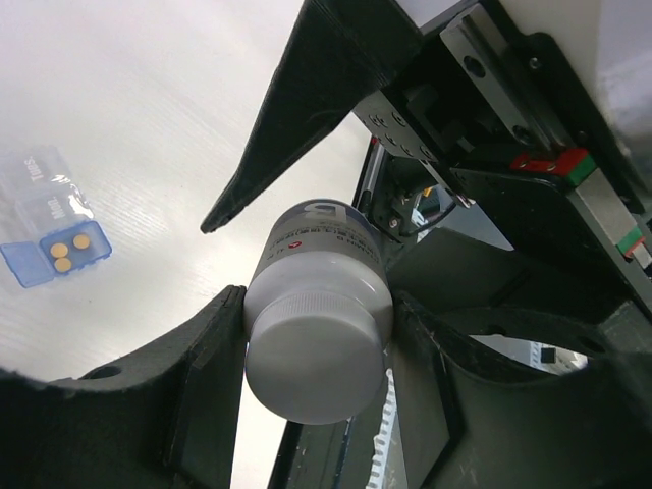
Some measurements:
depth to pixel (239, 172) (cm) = 13
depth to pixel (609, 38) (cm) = 7
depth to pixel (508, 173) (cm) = 10
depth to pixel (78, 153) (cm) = 30
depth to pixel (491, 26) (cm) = 8
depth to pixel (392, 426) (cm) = 46
